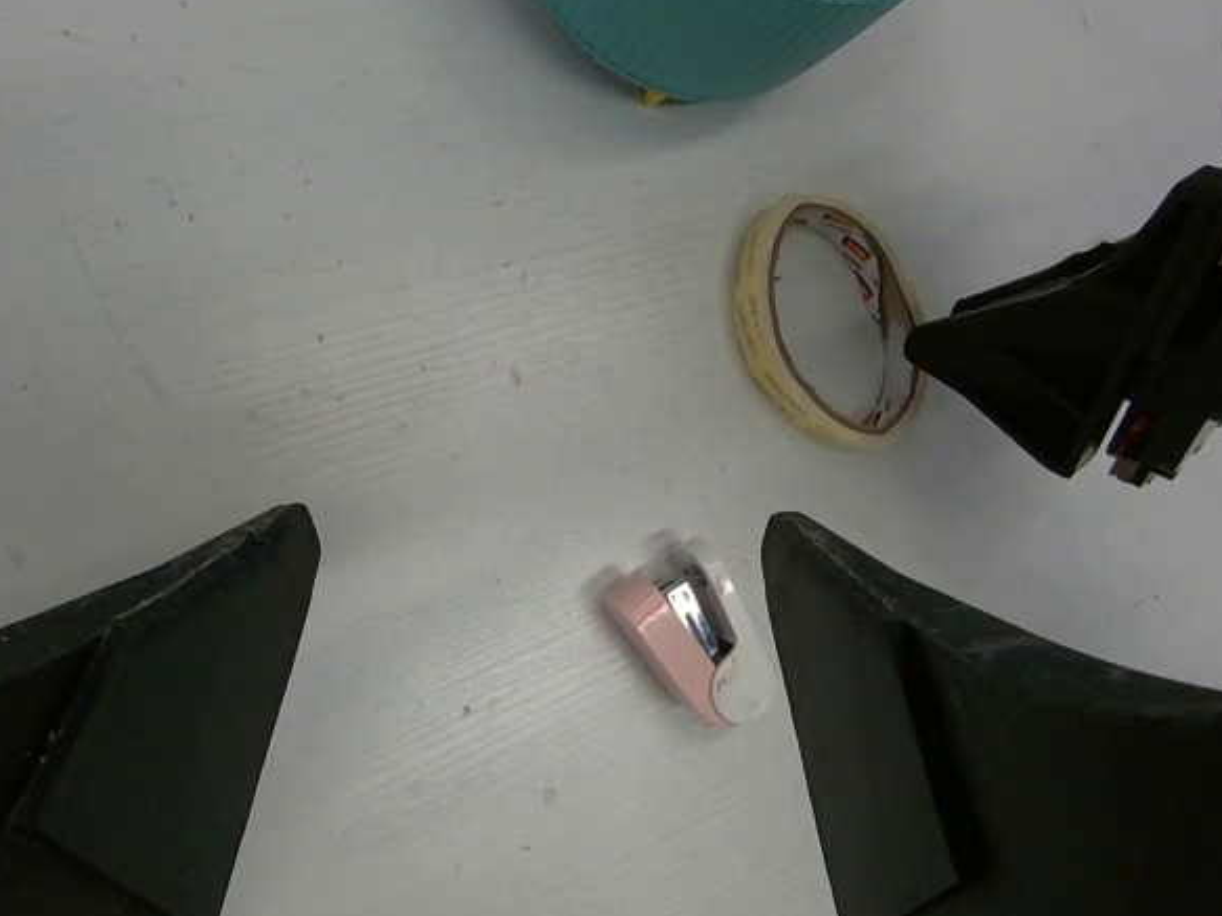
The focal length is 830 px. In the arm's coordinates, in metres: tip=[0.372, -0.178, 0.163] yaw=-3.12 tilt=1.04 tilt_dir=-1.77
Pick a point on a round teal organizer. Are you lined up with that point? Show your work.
Round teal organizer: pixel (709, 9)
Where the gripper would land if lowered vertically: (408, 528)
Gap right in the image ≈ 0.072 m
Gap up in the image ≈ 0.154 m
Image right, in the arm's axes = (cos(yaw), sin(yaw)) = (cos(-3.12), sin(-3.12)) = (-1.000, -0.022)
Image up, in the arm's axes = (-sin(yaw), cos(yaw)) = (0.022, -1.000)
Move = gap right × image right + gap up × image up = 0.072 × (-1.000, -0.022) + 0.154 × (0.022, -1.000) = (-0.069, -0.156) m
Goal = tip + move = (0.372, -0.178) + (-0.069, -0.156) = (0.303, -0.334) m
Length of the move = √((-0.069)² + (-0.156)²) = 0.171 m
Lined up (within 0.02 m)? 0.171 ≥ 0.02, so no
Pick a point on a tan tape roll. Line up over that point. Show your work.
Tan tape roll: pixel (885, 292)
Where the gripper would land if lowered vertically: (408, 528)
Gap right in the image ≈ 0.194 m
Gap up in the image ≈ 0.099 m
Image right, in the arm's axes = (cos(yaw), sin(yaw)) = (cos(-3.12), sin(-3.12)) = (-1.000, -0.022)
Image up, in the arm's axes = (-sin(yaw), cos(yaw)) = (0.022, -1.000)
Move = gap right × image right + gap up × image up = 0.194 × (-1.000, -0.022) + 0.099 × (0.022, -1.000) = (-0.192, -0.103) m
Goal = tip + move = (0.372, -0.178) + (-0.192, -0.103) = (0.180, -0.281) m
Length of the move = √((-0.192)² + (-0.103)²) = 0.218 m
Lined up before moving (within 0.02 m)? 0.218 ≥ 0.02, so no
